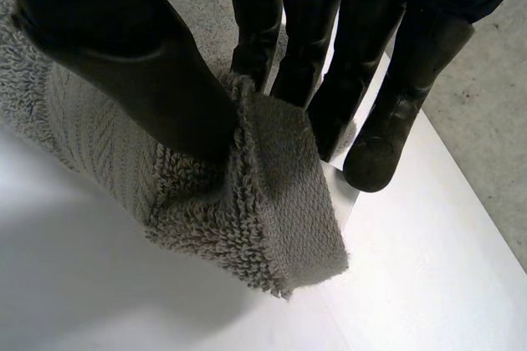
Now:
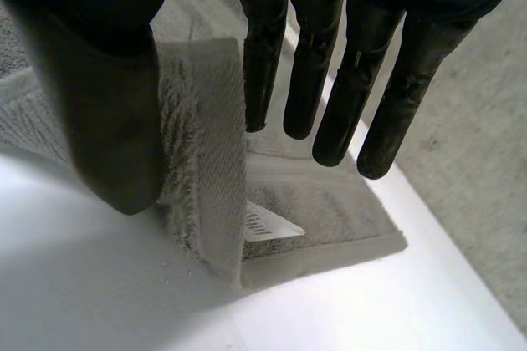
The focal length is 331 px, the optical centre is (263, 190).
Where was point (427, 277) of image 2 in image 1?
[444, 221]
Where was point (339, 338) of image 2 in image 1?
[366, 261]
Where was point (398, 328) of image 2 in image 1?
[413, 258]
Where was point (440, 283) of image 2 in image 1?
[455, 227]
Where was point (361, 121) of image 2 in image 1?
hidden
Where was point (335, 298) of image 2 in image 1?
[365, 233]
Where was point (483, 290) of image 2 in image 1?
[496, 235]
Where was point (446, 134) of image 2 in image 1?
[480, 88]
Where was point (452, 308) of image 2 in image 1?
[463, 248]
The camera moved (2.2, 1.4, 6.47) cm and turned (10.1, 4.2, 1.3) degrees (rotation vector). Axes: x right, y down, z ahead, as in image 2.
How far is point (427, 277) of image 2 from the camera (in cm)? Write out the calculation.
Match in image 1: (444, 221)
Lens distortion: small
With the camera's turn undone = (444, 221) rotated by (-10.1, -4.2, -1.3) degrees = (420, 275)
Disparity in x = 420 - 427 = -7 px, too small to triangulate
Estimated depth ≈ 38.9 cm
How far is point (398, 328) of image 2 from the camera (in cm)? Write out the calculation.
Match in image 1: (413, 258)
Lens distortion: small
With the camera's turn undone = (413, 258) rotated by (-10.1, -4.2, -1.3) degrees = (394, 315)
Disparity in y = 315 - 328 = -13 px
Pixels from centre = 315 - 190 = 125 px
Depth = (focal length * move down - pixels from centre * move ahead) / disparity = (331 * 1.4 - 125 * 6.47) / (-13) = (463.4 - 808.75) / (-13) = -345.35 / (-13) = 26.6 cm
